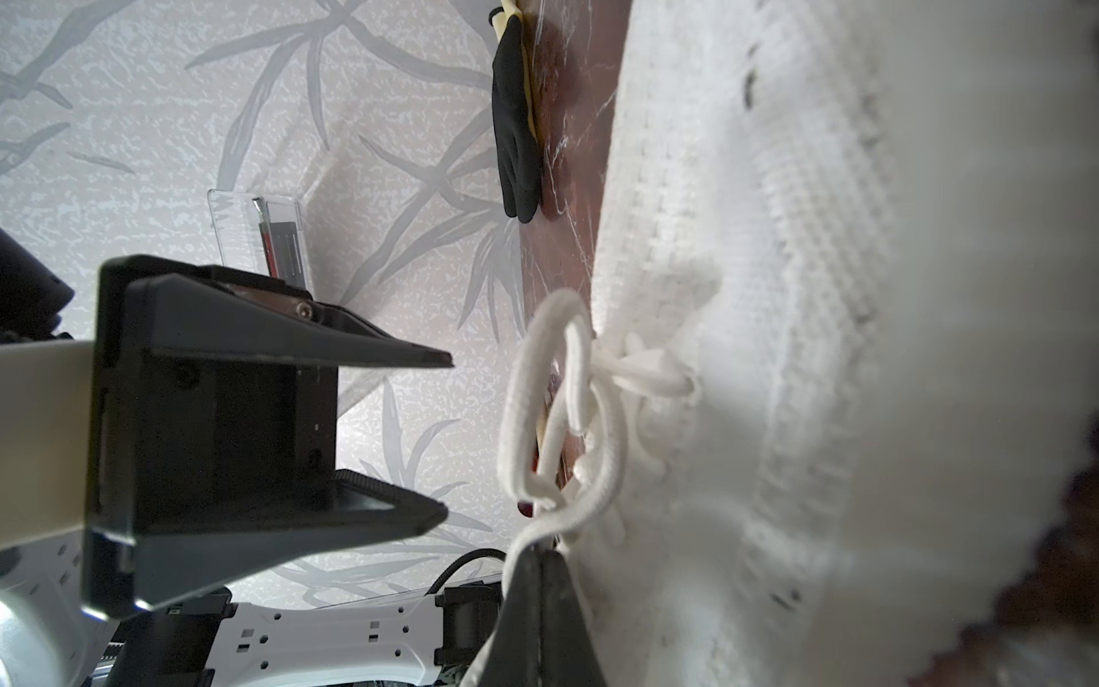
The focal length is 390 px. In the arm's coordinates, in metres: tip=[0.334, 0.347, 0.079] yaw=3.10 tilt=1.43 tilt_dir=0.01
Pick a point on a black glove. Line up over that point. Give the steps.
Black glove: pixel (517, 144)
Going straight down, the gripper lands at: (589, 558)
Offset right in the image: about -0.344 m
Offset up in the image: about 0.063 m
Image right, in the arm's axes = (cos(yaw), sin(yaw)) = (cos(3.10), sin(3.10)) = (-0.999, 0.042)
Image up, in the arm's axes = (-sin(yaw), cos(yaw)) = (-0.042, -0.999)
Move = offset right * image right + offset up * image up = -0.344 * (-0.999, 0.042) + 0.063 * (-0.042, -0.999) = (0.341, -0.077) m
New position = tip + move = (0.334, 0.347) + (0.341, -0.077) = (0.675, 0.270) m
Distance to move = sqrt(0.341^2 + (-0.077)^2) = 0.350 m
Lined up to begin with (within 0.02 m)? 0.350 >= 0.02, so no
